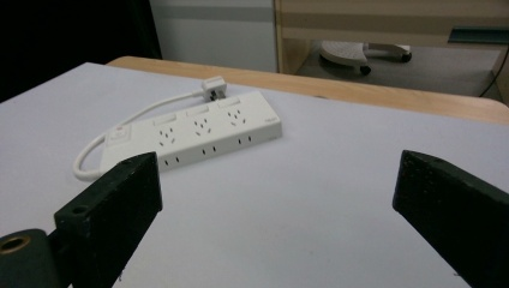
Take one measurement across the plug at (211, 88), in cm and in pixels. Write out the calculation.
True size ~ 3.4 cm
Edges: (203, 88), (225, 88)
Size in the image = 225 - 203 = 22 px
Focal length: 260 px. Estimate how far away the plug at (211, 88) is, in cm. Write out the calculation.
Depth = focal length * true size / size in the image = 260 * 3.4 / 22 = 40.2 cm
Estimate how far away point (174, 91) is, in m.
0.452
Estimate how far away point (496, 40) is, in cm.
111.6
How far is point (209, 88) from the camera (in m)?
0.384
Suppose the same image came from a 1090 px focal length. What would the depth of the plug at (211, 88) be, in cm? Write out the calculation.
Depth = focal length * true size / size in the image = 1090 * 3.4 / 22 = 168.5 cm
